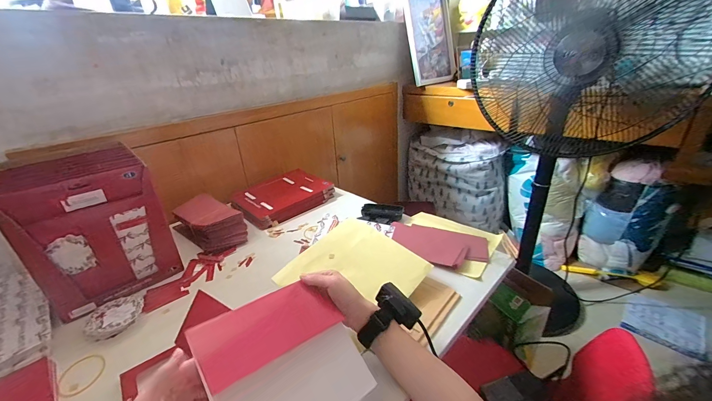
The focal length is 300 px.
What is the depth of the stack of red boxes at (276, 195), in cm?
92.3
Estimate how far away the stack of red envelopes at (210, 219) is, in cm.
75.8
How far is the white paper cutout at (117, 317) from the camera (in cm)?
52.9
